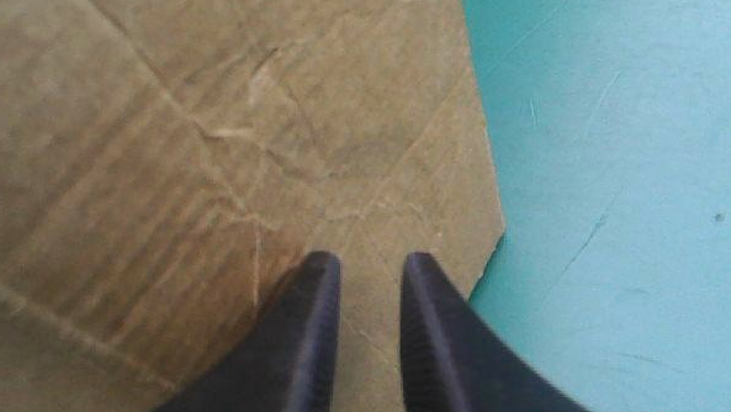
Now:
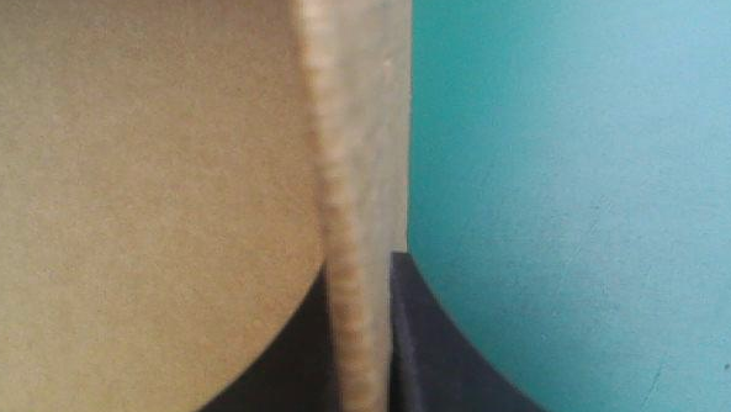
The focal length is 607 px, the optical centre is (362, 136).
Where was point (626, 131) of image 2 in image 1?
out of view
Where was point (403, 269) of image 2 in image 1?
on the gripper
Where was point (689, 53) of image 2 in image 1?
out of view
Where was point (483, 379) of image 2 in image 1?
on the gripper
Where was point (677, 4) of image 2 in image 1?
out of view
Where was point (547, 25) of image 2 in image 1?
out of view
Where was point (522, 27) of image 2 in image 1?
out of view
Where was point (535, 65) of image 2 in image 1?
out of view
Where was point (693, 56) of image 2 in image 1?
out of view
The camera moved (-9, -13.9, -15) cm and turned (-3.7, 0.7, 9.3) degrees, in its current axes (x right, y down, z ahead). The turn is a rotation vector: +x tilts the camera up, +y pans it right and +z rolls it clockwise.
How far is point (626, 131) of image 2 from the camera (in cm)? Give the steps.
Match in image 1: out of view, so can't triangulate
Depth by eye ≈ 43.0 cm
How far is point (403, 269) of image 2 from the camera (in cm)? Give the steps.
Match in image 1: it moves with the camera, so can't triangulate
Depth by eye ≈ 10.9 cm
